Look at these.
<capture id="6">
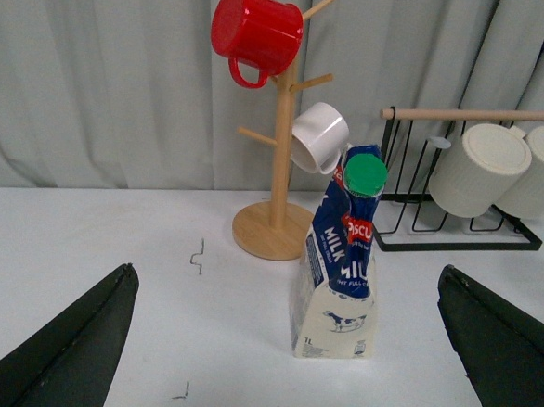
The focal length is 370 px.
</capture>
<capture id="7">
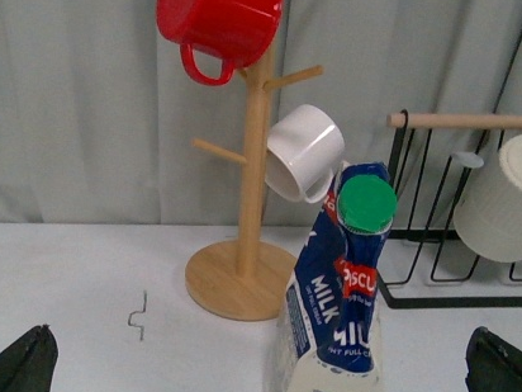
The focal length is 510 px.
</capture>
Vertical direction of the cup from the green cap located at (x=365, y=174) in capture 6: up
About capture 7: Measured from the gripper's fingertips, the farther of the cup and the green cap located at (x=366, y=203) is the cup.
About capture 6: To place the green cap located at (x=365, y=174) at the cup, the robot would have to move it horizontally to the left in the image.
